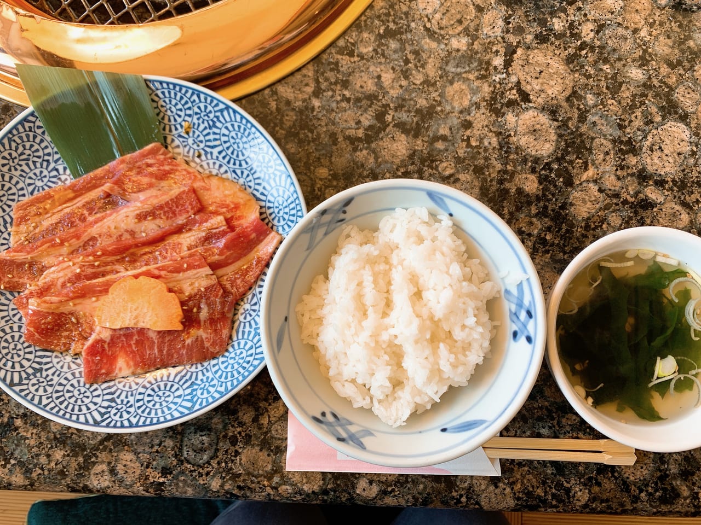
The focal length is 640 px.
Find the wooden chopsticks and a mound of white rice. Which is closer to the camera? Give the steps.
Wooden chopsticks: pixel (561, 449), depth ≈ 38.5 cm
Mound of white rice: pixel (398, 315), depth ≈ 33.9 cm
Depths: 33.9 < 38.5
Closer: mound of white rice
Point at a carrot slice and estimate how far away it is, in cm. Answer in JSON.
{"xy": [139, 305], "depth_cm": 39.7}
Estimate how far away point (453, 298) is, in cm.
33.2
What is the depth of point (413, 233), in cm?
34.8
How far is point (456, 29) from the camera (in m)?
0.418
